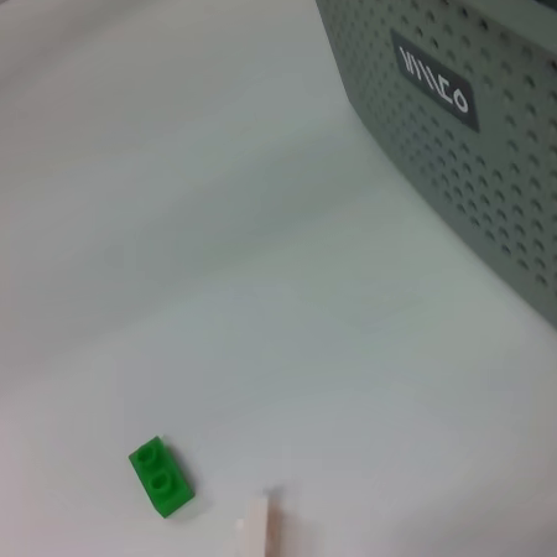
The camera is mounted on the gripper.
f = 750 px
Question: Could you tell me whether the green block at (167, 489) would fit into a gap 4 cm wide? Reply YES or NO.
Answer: YES.

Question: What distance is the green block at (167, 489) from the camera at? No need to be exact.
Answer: About 12 in.

